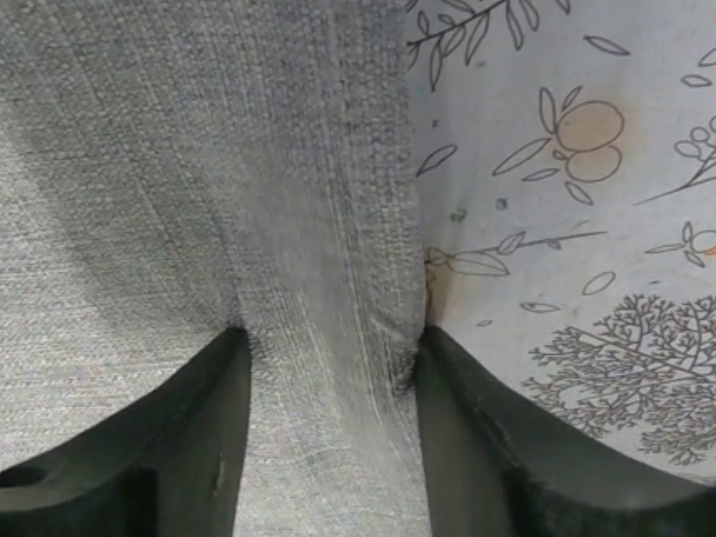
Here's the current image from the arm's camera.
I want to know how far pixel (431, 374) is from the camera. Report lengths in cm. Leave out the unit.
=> 12.0
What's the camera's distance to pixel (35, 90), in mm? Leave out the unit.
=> 104
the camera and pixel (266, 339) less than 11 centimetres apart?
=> No.
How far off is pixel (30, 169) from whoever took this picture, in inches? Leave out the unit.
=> 4.5
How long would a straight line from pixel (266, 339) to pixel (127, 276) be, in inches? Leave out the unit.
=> 1.2
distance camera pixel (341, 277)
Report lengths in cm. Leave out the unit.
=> 13.3
